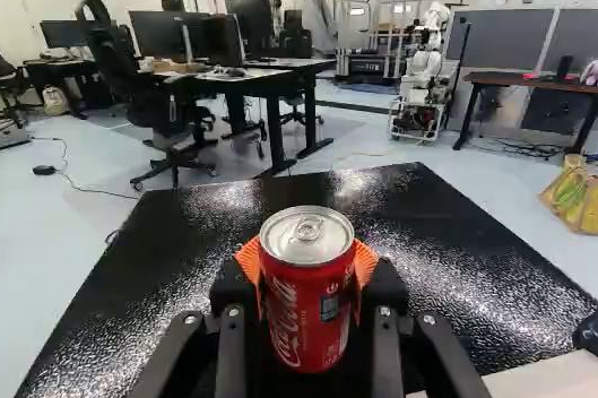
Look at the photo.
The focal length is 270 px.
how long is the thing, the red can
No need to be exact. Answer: My estimate is 0.11 m.
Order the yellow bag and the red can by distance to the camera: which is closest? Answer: It looks like the red can is nearer.
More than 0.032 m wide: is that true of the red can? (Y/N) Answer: Y.
